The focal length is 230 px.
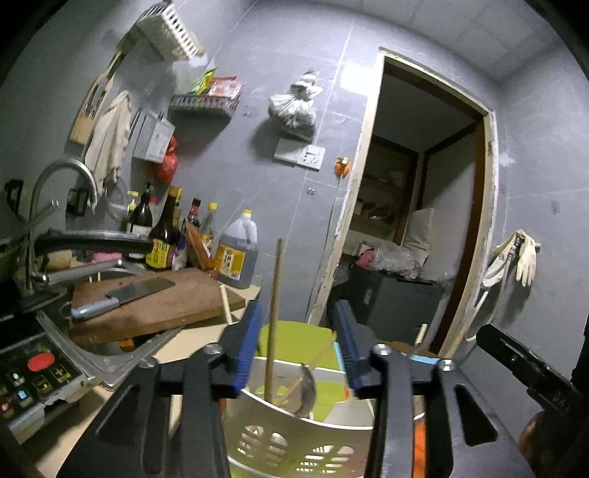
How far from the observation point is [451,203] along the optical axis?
134.4 cm

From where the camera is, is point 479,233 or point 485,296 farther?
point 479,233

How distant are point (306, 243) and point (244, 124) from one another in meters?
0.52

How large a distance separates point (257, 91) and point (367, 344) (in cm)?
96.4

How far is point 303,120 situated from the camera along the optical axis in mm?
681

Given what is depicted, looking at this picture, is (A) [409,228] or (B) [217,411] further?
(A) [409,228]

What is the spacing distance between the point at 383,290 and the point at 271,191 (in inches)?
32.02

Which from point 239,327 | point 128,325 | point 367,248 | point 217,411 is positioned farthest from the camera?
point 367,248

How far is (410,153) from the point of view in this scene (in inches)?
77.27

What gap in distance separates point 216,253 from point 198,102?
56.4 cm

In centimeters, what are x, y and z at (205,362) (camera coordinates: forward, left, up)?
(6.9, 3.2, -4.1)

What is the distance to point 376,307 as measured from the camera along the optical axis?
117.6 cm

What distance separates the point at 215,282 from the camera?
0.54m

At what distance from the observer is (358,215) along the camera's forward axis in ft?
6.85

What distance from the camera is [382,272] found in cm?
131.3

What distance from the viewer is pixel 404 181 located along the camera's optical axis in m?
2.02

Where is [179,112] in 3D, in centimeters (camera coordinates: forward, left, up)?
(70.6, 47.1, 55.2)
